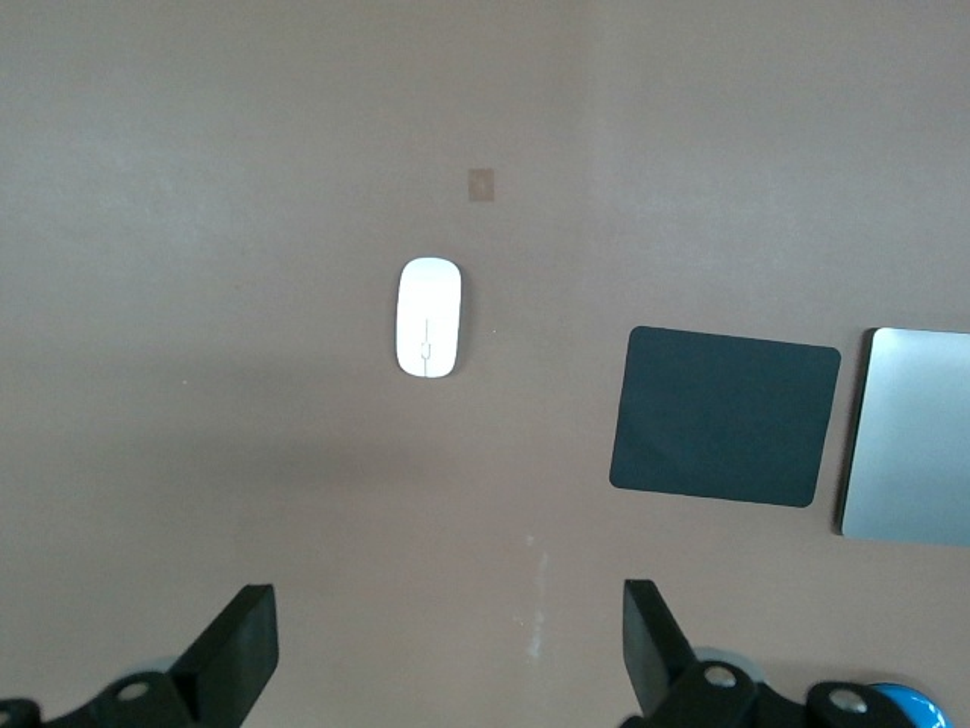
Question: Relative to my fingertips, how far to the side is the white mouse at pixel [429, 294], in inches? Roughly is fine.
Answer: left 2 in

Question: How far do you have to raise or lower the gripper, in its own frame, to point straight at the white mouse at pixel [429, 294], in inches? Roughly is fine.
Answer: up 4 in

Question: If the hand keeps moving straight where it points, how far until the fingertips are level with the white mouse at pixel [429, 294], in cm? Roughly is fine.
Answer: about 40 cm

